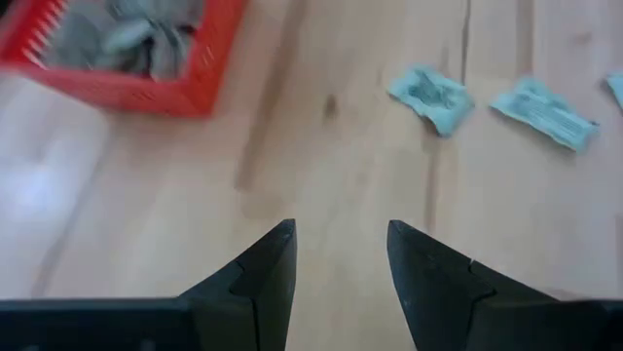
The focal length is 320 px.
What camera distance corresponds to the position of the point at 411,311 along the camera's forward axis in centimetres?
8.6

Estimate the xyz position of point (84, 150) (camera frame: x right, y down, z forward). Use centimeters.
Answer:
(-15.4, -1.9, 20.8)

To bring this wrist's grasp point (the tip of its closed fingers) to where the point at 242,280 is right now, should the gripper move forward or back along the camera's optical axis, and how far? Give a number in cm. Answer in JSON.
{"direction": "back", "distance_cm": 4.5}

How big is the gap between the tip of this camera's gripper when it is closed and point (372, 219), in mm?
76

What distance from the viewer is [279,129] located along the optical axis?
205mm

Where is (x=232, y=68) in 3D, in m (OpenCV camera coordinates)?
(-0.058, -0.078, 0.223)

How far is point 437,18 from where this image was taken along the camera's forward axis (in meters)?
0.228

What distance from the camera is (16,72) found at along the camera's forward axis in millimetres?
162

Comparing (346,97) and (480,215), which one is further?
(346,97)

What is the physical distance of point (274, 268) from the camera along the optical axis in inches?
2.77

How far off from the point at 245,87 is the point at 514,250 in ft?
0.632

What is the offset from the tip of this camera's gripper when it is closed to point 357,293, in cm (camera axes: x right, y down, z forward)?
(1.3, 4.3, 5.9)

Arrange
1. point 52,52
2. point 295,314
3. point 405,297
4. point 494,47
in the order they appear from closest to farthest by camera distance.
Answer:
point 405,297 < point 295,314 < point 52,52 < point 494,47

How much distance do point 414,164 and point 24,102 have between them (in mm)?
275

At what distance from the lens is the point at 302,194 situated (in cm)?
18.9

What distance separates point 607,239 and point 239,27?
10.56 inches

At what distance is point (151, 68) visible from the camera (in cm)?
20.6

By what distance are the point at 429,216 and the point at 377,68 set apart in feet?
0.348

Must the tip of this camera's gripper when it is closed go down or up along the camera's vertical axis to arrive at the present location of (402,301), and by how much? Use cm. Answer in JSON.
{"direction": "down", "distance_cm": 1.7}

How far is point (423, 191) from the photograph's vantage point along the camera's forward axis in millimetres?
185

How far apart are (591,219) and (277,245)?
0.187m

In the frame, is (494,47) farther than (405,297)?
Yes

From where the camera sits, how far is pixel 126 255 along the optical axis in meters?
0.183

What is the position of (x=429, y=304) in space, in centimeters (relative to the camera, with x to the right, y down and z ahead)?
(2.8, 3.0, 7.5)

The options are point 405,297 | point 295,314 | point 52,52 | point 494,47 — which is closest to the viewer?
point 405,297

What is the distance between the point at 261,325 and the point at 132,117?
0.203 metres

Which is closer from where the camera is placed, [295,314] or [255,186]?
[295,314]
